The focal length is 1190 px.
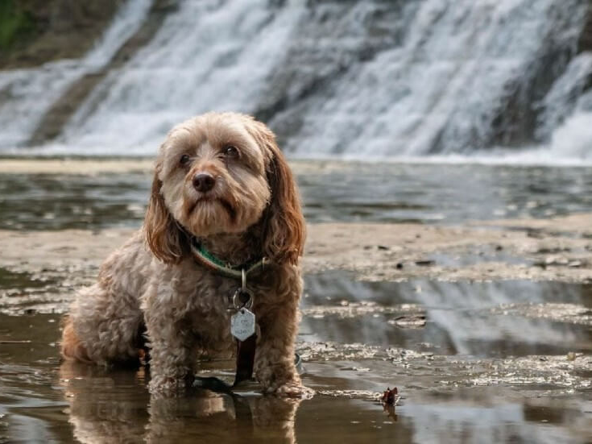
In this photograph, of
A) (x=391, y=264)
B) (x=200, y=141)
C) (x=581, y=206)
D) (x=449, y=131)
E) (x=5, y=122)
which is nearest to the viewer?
(x=200, y=141)

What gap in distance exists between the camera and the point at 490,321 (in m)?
6.55

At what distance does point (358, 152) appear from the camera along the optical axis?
33.0 metres

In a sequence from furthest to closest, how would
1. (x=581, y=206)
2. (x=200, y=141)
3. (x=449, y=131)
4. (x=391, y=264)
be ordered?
(x=449, y=131) > (x=581, y=206) > (x=391, y=264) > (x=200, y=141)

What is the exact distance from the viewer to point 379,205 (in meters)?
15.2

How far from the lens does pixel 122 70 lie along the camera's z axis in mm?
45652

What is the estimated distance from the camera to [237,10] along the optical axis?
45.1m

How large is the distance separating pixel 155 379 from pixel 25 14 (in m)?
52.2

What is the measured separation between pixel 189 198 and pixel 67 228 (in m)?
7.98

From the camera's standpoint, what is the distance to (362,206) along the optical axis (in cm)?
1506

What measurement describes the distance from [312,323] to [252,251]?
73.6 inches

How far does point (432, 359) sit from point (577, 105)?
26.7 meters

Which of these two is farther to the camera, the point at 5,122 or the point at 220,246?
the point at 5,122

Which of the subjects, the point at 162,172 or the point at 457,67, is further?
the point at 457,67

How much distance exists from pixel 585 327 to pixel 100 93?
128 ft

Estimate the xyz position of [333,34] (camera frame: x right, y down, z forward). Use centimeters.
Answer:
(127, -645, 4101)

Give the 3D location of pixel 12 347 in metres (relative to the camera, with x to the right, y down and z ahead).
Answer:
(-1.38, 0.61, 5.84)

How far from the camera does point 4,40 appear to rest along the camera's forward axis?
53.9m

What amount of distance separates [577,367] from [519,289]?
248 centimetres

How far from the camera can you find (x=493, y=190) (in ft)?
58.9

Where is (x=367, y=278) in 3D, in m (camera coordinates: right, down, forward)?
(0.50, 0.39, 8.30)

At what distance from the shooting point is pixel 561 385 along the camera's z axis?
4872 millimetres

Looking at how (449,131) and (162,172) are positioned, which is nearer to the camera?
(162,172)
